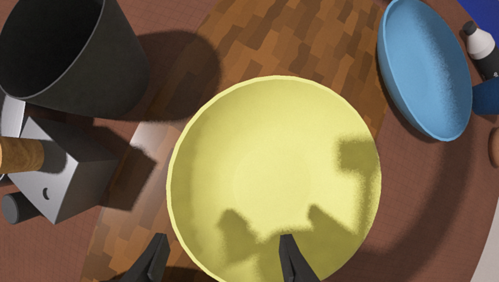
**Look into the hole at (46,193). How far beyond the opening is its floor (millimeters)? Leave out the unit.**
3

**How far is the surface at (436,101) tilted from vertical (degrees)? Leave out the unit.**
59

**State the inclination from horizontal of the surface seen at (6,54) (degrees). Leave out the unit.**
90

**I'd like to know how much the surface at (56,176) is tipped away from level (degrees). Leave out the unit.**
0

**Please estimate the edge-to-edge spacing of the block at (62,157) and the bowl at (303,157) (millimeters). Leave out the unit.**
59

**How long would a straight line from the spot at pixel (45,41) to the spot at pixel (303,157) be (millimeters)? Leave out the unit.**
258

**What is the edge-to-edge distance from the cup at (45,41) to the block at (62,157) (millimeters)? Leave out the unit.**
16

